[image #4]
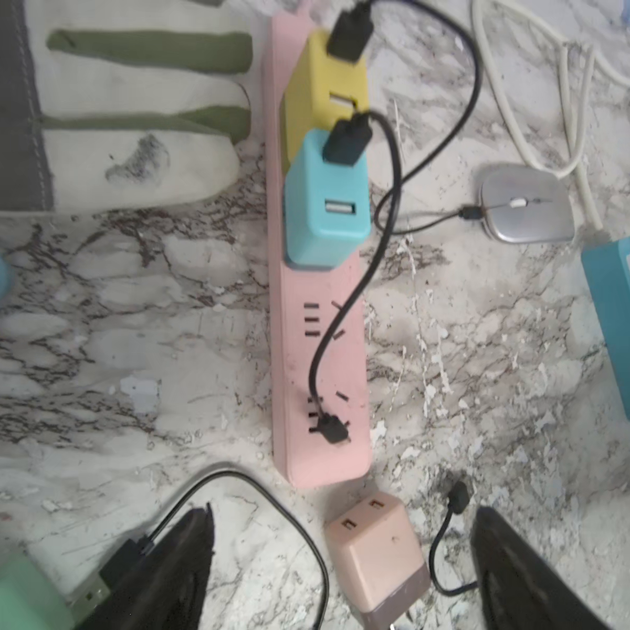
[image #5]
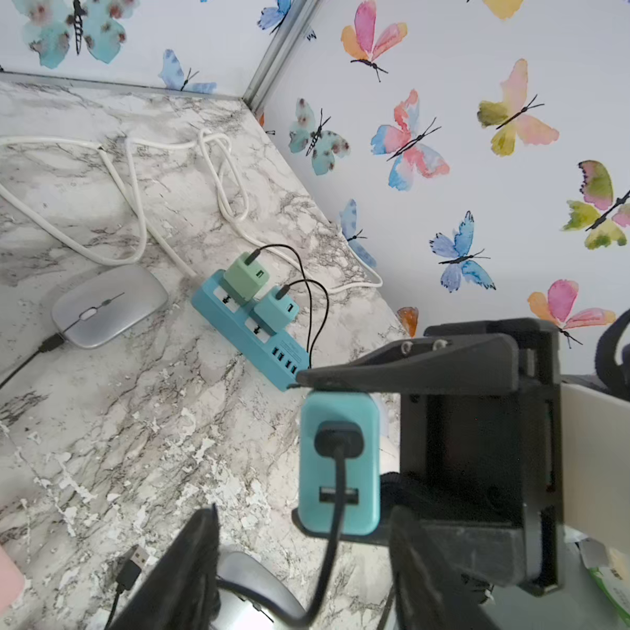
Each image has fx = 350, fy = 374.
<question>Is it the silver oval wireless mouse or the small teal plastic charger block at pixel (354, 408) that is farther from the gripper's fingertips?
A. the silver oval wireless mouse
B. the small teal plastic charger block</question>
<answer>A. the silver oval wireless mouse</answer>
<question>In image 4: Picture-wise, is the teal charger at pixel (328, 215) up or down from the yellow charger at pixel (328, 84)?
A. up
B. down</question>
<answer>B. down</answer>
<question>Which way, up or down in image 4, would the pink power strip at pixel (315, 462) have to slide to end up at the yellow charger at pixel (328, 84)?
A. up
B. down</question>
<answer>A. up</answer>
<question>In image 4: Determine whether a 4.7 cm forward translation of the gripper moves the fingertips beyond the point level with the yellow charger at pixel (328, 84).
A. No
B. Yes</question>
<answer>A. No</answer>
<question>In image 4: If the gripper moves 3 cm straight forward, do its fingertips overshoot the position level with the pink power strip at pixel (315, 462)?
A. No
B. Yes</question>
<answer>A. No</answer>
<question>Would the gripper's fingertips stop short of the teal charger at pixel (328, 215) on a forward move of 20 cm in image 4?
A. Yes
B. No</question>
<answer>B. No</answer>
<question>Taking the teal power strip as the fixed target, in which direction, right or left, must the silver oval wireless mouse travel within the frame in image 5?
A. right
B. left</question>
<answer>A. right</answer>
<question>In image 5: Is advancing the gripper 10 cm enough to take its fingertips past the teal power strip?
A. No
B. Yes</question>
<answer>A. No</answer>
